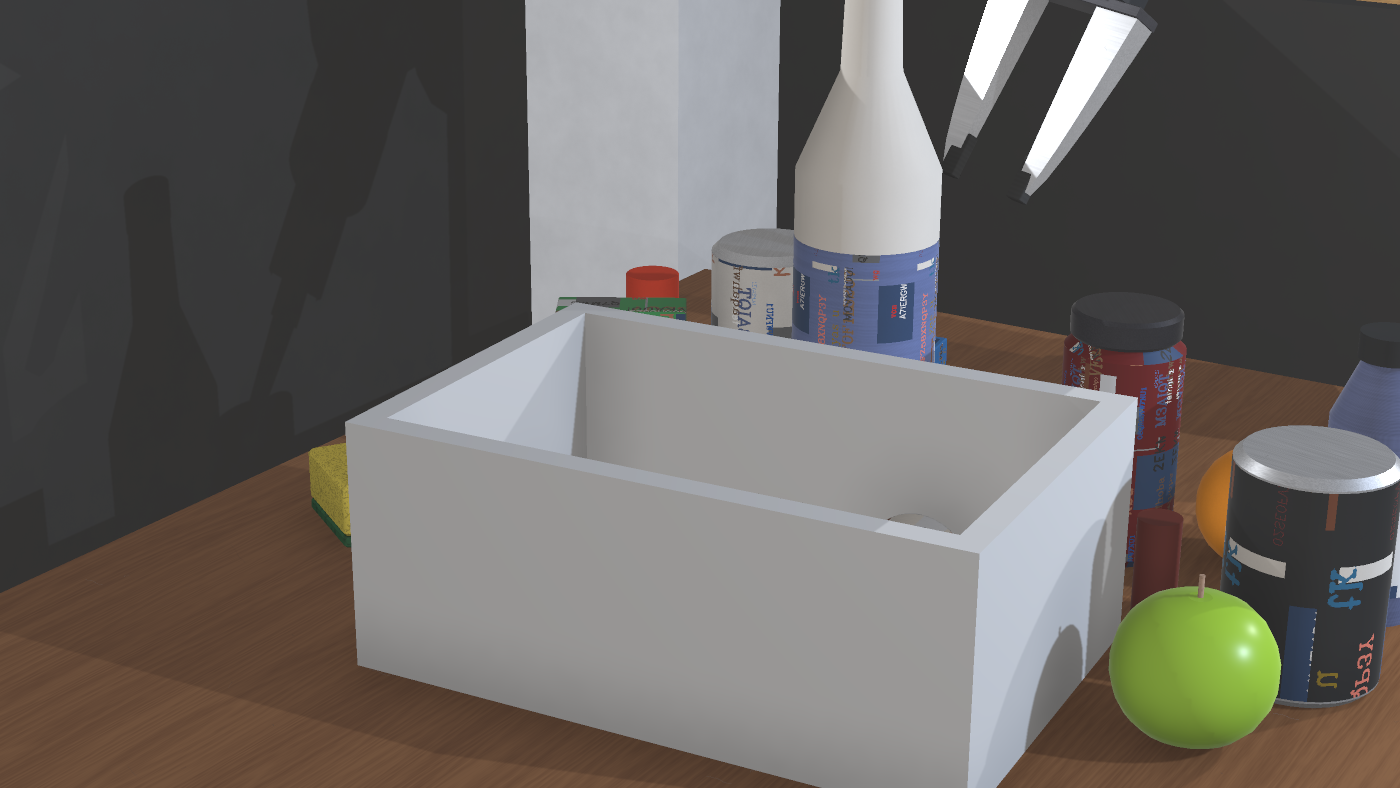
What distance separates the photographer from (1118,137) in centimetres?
157.2

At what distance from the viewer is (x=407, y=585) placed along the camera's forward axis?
1.01 meters

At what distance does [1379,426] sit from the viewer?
3.452ft

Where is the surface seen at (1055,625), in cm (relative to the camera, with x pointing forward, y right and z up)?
(97.8, 15.4, -10.0)

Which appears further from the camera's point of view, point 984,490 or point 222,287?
point 222,287

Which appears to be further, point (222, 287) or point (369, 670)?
point (222, 287)

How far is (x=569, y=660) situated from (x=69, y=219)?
51.7cm

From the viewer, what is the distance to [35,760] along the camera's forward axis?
0.96 meters

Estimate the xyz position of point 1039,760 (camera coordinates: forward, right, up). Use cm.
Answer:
(96.1, 14.5, -15.6)

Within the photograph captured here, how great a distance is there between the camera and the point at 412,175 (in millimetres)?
1595

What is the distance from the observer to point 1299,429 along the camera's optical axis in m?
1.03

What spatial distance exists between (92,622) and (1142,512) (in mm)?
508

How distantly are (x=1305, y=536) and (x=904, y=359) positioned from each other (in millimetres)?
211

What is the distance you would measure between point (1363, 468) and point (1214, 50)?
1.967 feet

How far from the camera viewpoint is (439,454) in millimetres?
981

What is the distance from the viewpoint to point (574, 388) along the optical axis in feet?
3.78

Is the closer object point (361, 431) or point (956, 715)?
point (956, 715)

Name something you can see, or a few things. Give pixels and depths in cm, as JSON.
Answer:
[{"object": "cylinder", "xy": [1156, 553], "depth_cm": 107.8}]
